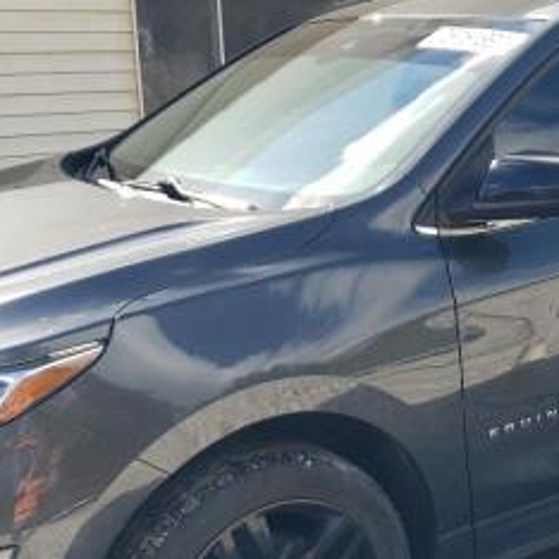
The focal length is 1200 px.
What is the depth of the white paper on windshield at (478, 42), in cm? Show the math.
Endpoints: (421, 38), (520, 43)
True span ≈ 28.4 cm
Apparent span = √((520 − 421)² + (43 − 38)²) = 99 px
Distance = focal length × true span ÷ apparent span = 1200 × 28.4 ÷ 99 = 344.2 cm
